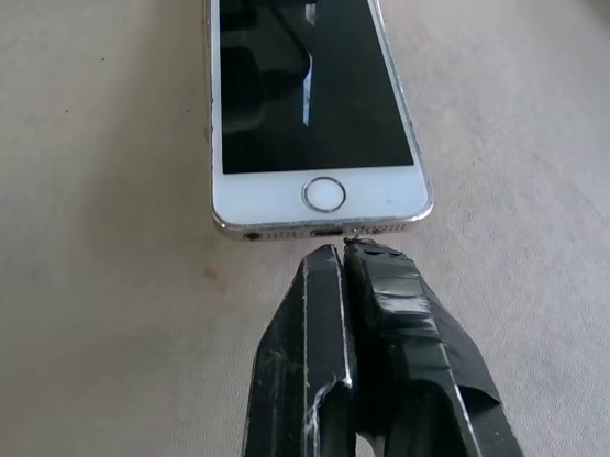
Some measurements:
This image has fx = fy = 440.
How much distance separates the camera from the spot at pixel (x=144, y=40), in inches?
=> about 5.7 inches
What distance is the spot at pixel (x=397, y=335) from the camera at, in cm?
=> about 6.3 centimetres
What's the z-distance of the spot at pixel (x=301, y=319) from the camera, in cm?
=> about 6.7 centimetres
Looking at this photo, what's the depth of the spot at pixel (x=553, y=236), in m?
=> about 0.132 metres
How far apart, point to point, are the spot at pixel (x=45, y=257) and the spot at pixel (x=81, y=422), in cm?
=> about 4.4 centimetres
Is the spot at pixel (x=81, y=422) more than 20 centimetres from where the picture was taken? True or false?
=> false
